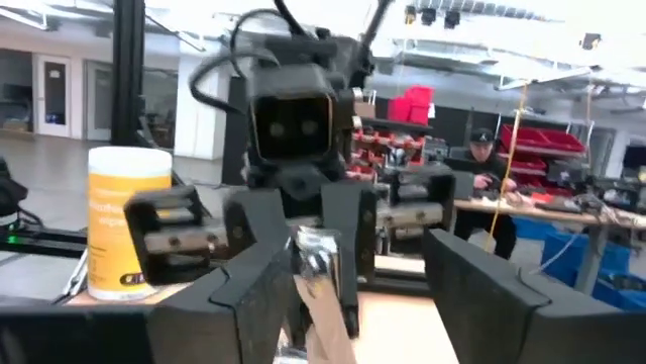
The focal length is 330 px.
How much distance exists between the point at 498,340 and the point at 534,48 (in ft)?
17.782

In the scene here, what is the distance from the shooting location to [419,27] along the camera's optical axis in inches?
167.81

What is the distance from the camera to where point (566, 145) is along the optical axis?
14.581ft

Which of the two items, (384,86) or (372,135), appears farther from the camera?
(384,86)

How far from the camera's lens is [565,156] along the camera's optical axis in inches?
173.10

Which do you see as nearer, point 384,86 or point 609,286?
point 609,286

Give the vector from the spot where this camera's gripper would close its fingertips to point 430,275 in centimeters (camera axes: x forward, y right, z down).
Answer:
(-1.1, 2.1, 0.9)

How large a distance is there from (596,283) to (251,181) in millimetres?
3352

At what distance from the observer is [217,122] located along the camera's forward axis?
16.529ft

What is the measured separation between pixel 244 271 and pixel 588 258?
3.250 m

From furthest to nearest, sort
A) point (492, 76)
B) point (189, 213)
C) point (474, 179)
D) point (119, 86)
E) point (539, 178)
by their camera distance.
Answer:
point (492, 76)
point (539, 178)
point (474, 179)
point (119, 86)
point (189, 213)

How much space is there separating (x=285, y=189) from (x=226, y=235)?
1.65 inches

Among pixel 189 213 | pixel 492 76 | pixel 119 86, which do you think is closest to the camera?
pixel 189 213

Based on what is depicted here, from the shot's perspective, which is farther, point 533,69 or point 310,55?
point 533,69

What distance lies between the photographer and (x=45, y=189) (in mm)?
3258

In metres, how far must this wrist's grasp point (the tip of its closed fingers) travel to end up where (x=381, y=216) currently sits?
0.089

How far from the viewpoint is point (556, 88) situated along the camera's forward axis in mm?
4773

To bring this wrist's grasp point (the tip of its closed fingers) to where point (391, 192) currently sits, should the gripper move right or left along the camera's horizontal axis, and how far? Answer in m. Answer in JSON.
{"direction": "right", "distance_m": 0.031}

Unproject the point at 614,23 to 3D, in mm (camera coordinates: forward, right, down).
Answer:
(4057, 3627, -1999)

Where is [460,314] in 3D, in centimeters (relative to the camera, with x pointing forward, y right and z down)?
(8.1, 3.4, 3.3)

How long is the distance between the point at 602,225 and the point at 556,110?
123.44 inches

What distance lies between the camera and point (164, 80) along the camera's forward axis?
4931 mm

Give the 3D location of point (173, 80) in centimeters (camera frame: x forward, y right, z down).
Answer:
(494.6, -231.6, -156.9)

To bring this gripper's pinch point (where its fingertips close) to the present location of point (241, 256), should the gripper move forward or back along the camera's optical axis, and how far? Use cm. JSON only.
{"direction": "back", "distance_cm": 2.8}

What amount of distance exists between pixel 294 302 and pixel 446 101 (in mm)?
5185

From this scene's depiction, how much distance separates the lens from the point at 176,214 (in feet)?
0.610

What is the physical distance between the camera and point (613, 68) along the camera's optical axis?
4400 mm
